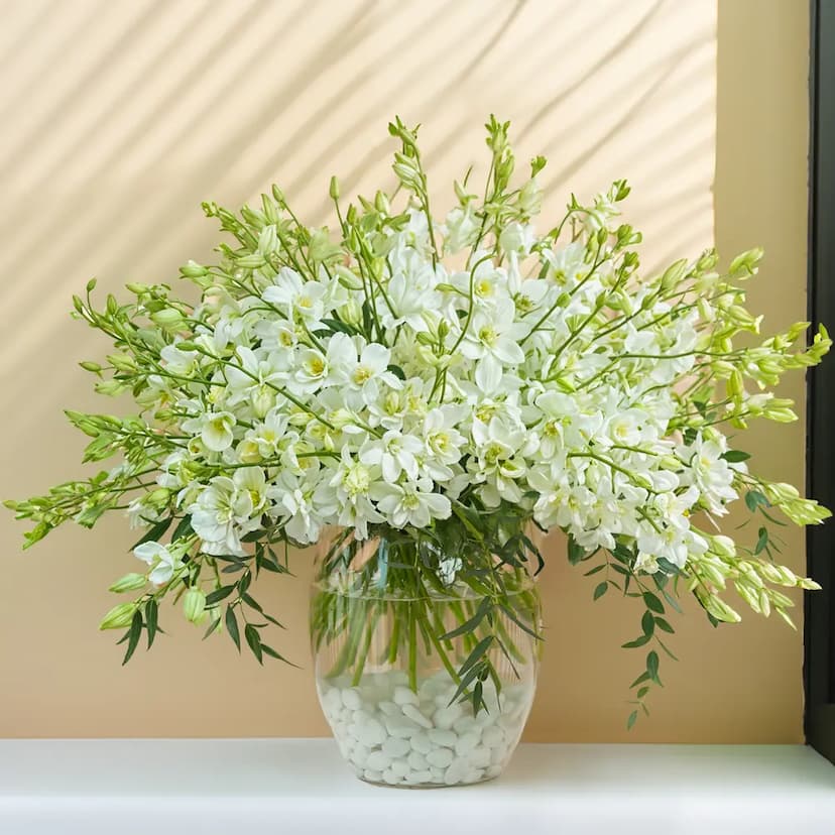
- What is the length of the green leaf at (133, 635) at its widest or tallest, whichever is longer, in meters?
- Measured along its longest side, the green leaf at (133, 635) is about 0.05 m.
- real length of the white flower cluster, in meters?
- The estimate for the length of the white flower cluster is 0.50 m.
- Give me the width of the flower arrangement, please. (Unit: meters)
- Measured across, the flower arrangement comes to 0.64 m.
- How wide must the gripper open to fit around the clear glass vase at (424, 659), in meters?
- From the image, the width of the clear glass vase at (424, 659) is estimated at 0.22 m.
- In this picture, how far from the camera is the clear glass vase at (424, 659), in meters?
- The distance from the camera to the clear glass vase at (424, 659) is 1.44 m.
